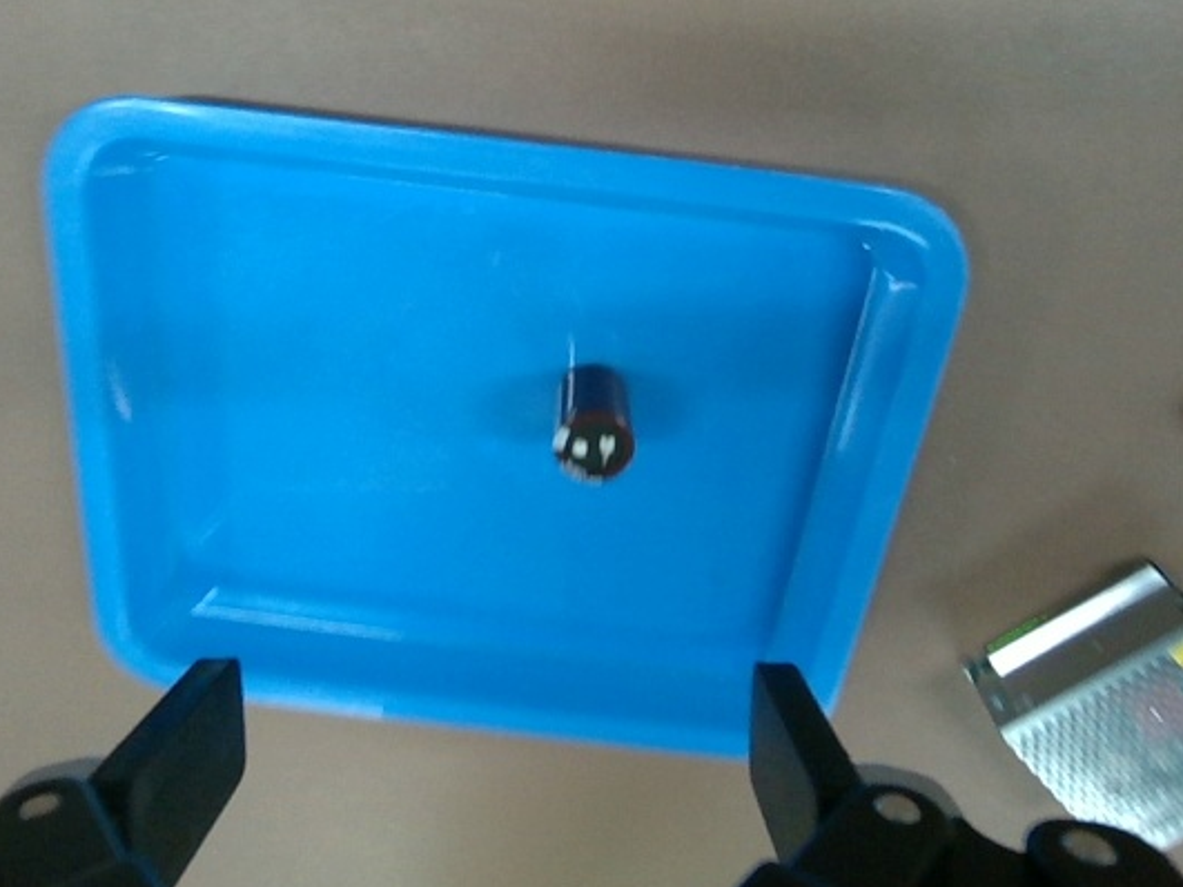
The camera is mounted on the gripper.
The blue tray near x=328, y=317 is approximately 33.2 cm in width.
